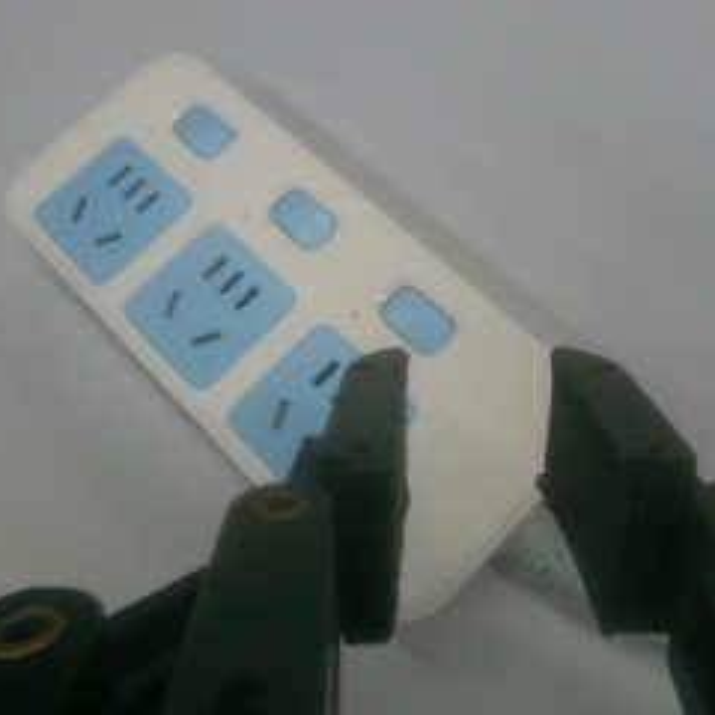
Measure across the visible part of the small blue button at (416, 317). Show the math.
Real span ≈ 1.8 cm
Opposite edges: (393, 294), (443, 345)
Span in pixels = √((443 - 393)² + (345 - 294)²) = 71 px
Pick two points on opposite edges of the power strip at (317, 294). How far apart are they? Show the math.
Real span ≈ 6.9 cm
Opposite edges: (200, 422), (387, 219)
Span in pixels = √((387 - 200)² + (422 - 219)²) = 276 px
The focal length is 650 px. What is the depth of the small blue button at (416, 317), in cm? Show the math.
Depth = focal length × real span / span in pixels = 650 × 1.8 / 71 = 16.5 cm
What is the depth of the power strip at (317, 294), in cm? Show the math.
Depth = focal length × real span / span in pixels = 650 × 6.9 / 276 = 16.2 cm
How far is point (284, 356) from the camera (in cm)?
15.9
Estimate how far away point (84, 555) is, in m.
0.178
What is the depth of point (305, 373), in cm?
15.7
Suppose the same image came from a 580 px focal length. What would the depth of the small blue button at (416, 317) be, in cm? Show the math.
Depth = focal length × real span / span in pixels = 580 × 1.8 / 71 = 14.7 cm
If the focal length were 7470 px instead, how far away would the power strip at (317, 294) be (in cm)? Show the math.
Depth = focal length × real span / span in pixels = 7470 × 6.9 / 276 = 186.8 cm
